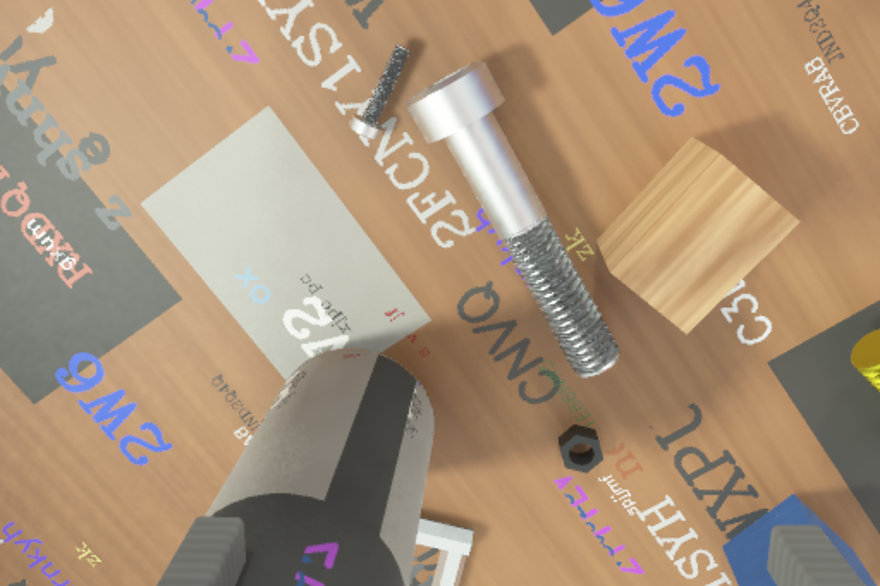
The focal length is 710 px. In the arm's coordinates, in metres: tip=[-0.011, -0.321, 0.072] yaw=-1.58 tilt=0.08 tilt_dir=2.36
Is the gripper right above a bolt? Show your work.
Bolt: at (514, 210)
Going straight down, the gripper lands at: (504, 329)
Error right in the picture ≈ 0.002 m
Error up in the picture ≈ 0.045 m
Picture right, in the arm's axes = (cos(yaw), sin(yaw)) = (cos(-1.58), sin(-1.58)) = (-0.009, -1.000)
Picture up, in the arm's axes = (-sin(yaw), cos(yaw)) = (1.000, -0.009)
Move = error right × picture right + error up × picture up = 0.002 × (-0.009, -1.000) + 0.045 × (1.000, -0.009) = (0.045, -0.002) m
Target = tip + move = (-0.011, -0.321) + (0.045, -0.002) = (0.034, -0.323) m
Distance to move = √(0.045² + (-0.002)²) = 0.045 m
Lined up (within 0.02 m)? 0.045 ≥ 0.02, so no
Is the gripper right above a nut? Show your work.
Nut: at (585, 457)
Going straight down, the gripper lands at: (504, 329)
Error right in the picture ≈ 0.028 m
Error up in the picture ≈ -0.044 m
Picture right, in the arm's axes = (cos(yaw), sin(yaw)) = (cos(-1.58), sin(-1.58)) = (-0.009, -1.000)
Picture up, in the arm's axes = (-sin(yaw), cos(yaw)) = (1.000, -0.009)
Move = error right × picture right + error up × picture up = 0.028 × (-0.009, -1.000) + (-0.044) × (1.000, -0.009) = (-0.044, -0.028) m
Target = tip + move = (-0.011, -0.321) + (-0.044, -0.028) = (-0.055, -0.349) m
Distance to move = √((-0.044)² + (-0.028)²) = 0.052 m
Lined up (within 0.02 m)? 0.052 ≥ 0.02, so no
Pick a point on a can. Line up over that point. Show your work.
Can: at (330, 500)
Going straight down, the gripper lands at: (504, 329)
Error right in the picture ≈ -0.039 m
Error up in the picture ≈ -0.008 m
Picture right, in the arm's axes = (cos(yaw), sin(yaw)) = (cos(-1.58), sin(-1.58)) = (-0.009, -1.000)
Picture up, in the arm's axes = (-sin(yaw), cos(yaw)) = (1.000, -0.009)
Move = error right × picture right + error up × picture up = -0.039 × (-0.009, -1.000) + (-0.008) × (1.000, -0.009) = (-0.008, 0.039) m
Target = tip + move = (-0.011, -0.321) + (-0.008, 0.039) = (-0.019, -0.282) m
Distance to move = √((-0.008)² + 0.039²) = 0.040 m
Lined up before the move (within 0.02 m)? 0.040 ≥ 0.02, so no
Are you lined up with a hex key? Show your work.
Hex key: at (446, 571)
Going straight down, the gripper lands at: (504, 329)
Error right in the picture ≈ -0.018 m
Error up in the picture ≈ -0.088 m
Picture right, in the arm's axes = (cos(yaw), sin(yaw)) = (cos(-1.58), sin(-1.58)) = (-0.009, -1.000)
Picture up, in the arm's axes = (-sin(yaw), cos(yaw)) = (1.000, -0.009)
Move = error right × picture right + error up × picture up = -0.018 × (-0.009, -1.000) + (-0.088) × (1.000, -0.009) = (-0.088, 0.019) m
Target = tip + move = (-0.011, -0.321) + (-0.088, 0.019) = (-0.099, -0.302) m
Distance to move = √((-0.088)² + 0.019²) = 0.090 m
Lined up (within 0.02 m)? 0.090 ≥ 0.02, so no
